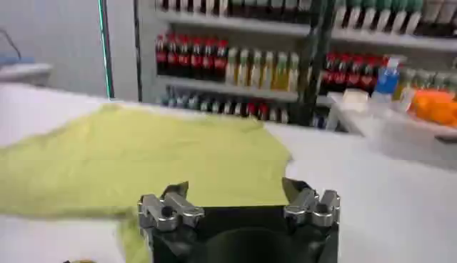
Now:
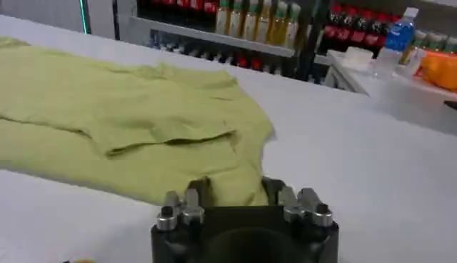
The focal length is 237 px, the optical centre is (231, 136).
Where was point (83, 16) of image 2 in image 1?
[106, 75]
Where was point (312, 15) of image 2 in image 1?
[310, 65]
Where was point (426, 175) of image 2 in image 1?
[417, 206]
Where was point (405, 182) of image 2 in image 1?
[399, 213]
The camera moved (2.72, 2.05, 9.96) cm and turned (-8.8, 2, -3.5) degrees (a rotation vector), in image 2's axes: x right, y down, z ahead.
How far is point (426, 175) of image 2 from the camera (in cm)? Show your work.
Match in image 1: (417, 206)
Lens distortion: small
Without the rotation = (417, 206) rotated by (8.8, -2, 3.5) degrees = (395, 177)
Shift in x = 395 − 426 = -31 px
Pixels from centre = 395 − 231 = 164 px
Depth = (focal length × move right − pixels from centre × move ahead) ÷ shift = (237 × 2.72 − 164 × 9.96) ÷ (-31) = (644.64 − 1633.44) ÷ (-31) = -988.8 ÷ (-31) = 31.9 cm
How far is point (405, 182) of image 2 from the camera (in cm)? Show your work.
Match in image 1: (399, 213)
Lens distortion: small
Without the rotation = (399, 213) rotated by (8.8, -2, 3.5) degrees = (377, 182)
Shift in x = 377 − 405 = -28 px
Pixels from centre = 377 − 231 = 146 px
Depth = (focal length × move right − pixels from centre × move ahead) ÷ shift = (237 × 2.72 − 146 × 9.96) ÷ (-28) = (644.64 − 1454.16) ÷ (-28) = -809.52 ÷ (-28) = 28.9 cm
